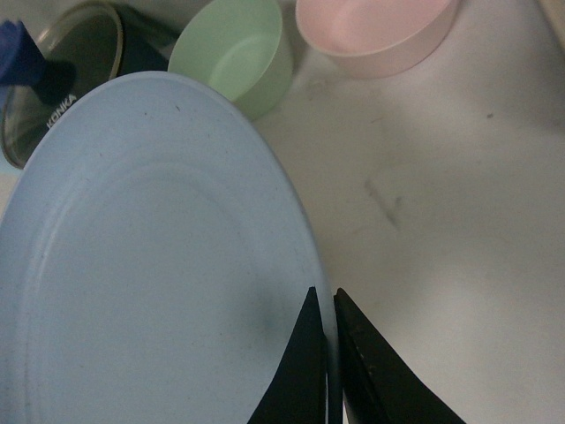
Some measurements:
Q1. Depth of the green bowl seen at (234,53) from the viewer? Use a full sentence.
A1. The green bowl seen at (234,53) sits 34.6 cm from the camera.

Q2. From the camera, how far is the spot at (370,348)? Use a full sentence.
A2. The depth of the spot at (370,348) is 7.4 cm.

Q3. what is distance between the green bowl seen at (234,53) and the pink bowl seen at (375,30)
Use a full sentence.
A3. The green bowl seen at (234,53) and the pink bowl seen at (375,30) are 13.8 cm apart.

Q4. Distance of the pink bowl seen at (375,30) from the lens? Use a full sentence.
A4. The distance between the lens and the pink bowl seen at (375,30) is 28.5 cm.

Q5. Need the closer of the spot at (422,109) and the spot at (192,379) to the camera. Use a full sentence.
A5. In the comparison between the spot at (422,109) and the spot at (192,379), the closer to the camera is the spot at (192,379).

